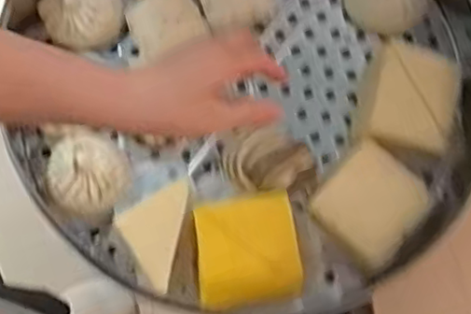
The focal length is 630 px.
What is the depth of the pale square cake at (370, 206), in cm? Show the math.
Opposite edges: (404, 166), (338, 242)
True span ≈ 10.6 cm
Span in the image = √((404 − 338)² + (242 − 166)²) = 101 px
Distance = focal length × true span / span in the image = 630 × 10.6 / 101 = 66.1 cm
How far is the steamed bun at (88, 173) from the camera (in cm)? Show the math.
Opposite edges: (87, 130), (87, 217)
True span ≈ 9.3 cm
Span in the image = 217 − 130 = 87 px
Distance = focal length × true span / span in the image = 630 × 9.3 / 87 = 67.3 cm
